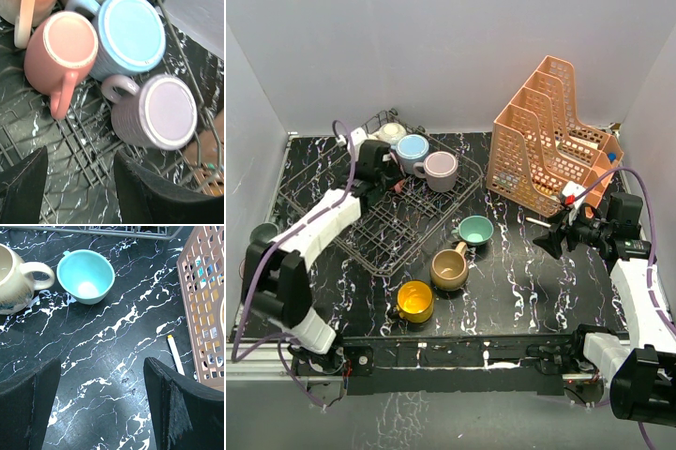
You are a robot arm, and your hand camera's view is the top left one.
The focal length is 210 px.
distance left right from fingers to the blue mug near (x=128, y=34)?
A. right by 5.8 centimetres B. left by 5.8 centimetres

A

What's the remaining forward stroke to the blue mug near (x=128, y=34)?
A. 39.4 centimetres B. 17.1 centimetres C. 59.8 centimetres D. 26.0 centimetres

B

